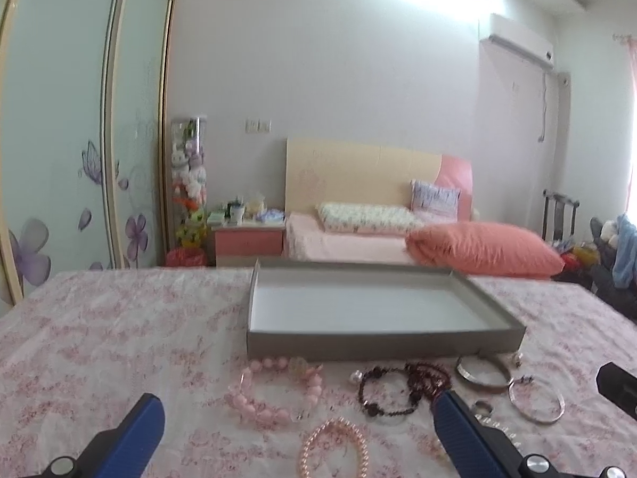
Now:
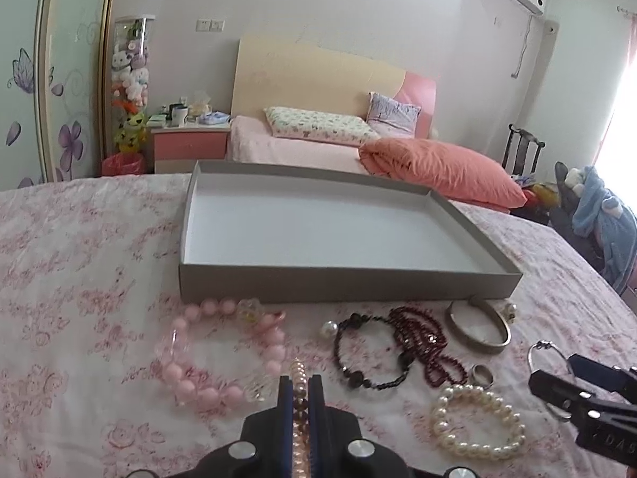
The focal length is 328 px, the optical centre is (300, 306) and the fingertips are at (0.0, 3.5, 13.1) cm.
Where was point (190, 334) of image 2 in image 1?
[253, 379]
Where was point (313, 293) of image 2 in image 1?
[348, 352]
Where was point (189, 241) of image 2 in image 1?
[253, 316]
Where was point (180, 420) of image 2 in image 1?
[243, 431]
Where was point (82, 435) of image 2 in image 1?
[169, 437]
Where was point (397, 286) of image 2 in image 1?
[416, 345]
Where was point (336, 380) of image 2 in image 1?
[359, 410]
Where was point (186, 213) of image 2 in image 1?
[251, 299]
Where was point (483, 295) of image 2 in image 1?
[491, 349]
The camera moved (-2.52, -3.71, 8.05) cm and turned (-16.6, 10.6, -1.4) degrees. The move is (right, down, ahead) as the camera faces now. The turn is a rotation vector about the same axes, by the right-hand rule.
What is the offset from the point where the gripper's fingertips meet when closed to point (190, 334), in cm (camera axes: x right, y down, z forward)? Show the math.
Same point in image 1: (253, 379)
Lens distortion: small
Without the rotation = (253, 379) rotated by (16.6, -10.6, 1.4) degrees = (189, 282)
Disparity in y = 282 − 334 = -52 px
Pixels from centre = 282 − 306 = -24 px
Depth = (focal length × move down − pixels from centre × move ahead) ÷ disparity = (328 × (-3.71) − (-24) × 8.05) ÷ (-52) = (-1216.88 − (-193.2)) ÷ (-52) = -1023.68 ÷ (-52) = 19.7 cm
Right of the camera ≈ -6.9 cm
Down from the camera ≈ 1.8 cm
Offset = (right, down, depth) − fingertips = (-6.9, 1.8, 19.7) − (0.0, 3.5, 13.1) = (-6.9, -1.7, 6.6) cm
Between the fingers? no
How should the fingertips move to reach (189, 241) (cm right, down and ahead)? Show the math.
Same point in image 1: (253, 316)
Lens distortion: too large to triangulate
Estimated depth ≈ 27.6 cm
Right of the camera ≈ -9.9 cm
Down from the camera ≈ -5.7 cm
Offset = (right, down, depth) − fingertips = (-9.9, -5.7, 27.6) − (0.0, 3.5, 13.1) = (-9.9, -9.2, 14.5) cm
Between the fingers? no
